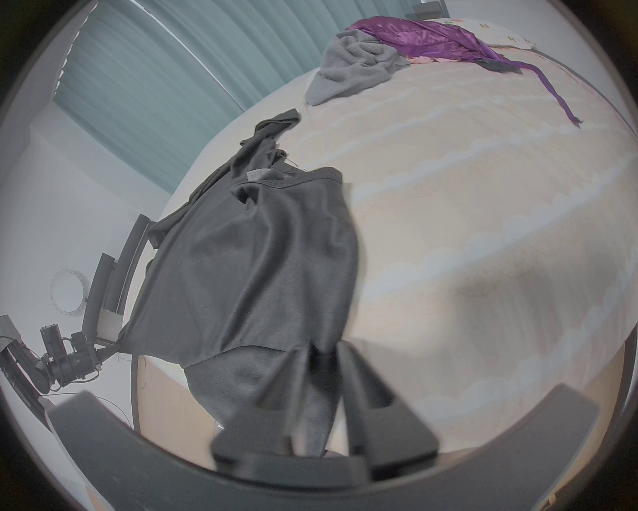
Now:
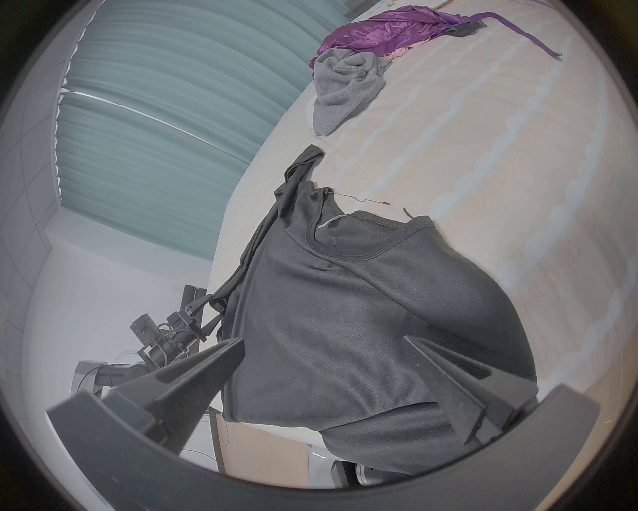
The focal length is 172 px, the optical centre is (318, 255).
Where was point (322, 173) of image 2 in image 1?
[289, 137]
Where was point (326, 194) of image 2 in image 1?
[278, 156]
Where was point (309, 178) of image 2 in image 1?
[276, 138]
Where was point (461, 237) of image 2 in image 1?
[364, 225]
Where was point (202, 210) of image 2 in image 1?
[181, 142]
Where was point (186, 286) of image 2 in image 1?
[141, 216]
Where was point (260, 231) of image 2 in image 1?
[214, 175]
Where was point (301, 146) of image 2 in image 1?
[287, 108]
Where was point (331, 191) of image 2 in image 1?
[284, 154]
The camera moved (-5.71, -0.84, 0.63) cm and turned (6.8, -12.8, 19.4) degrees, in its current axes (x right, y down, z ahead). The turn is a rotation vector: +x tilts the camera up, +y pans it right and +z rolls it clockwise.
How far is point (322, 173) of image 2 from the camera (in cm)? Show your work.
Match in image 1: (289, 137)
Lens distortion: too large to triangulate
Depth ≈ 28.1 cm
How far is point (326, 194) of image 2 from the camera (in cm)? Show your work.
Match in image 1: (278, 156)
Lens distortion: too large to triangulate
Depth ≈ 24.5 cm
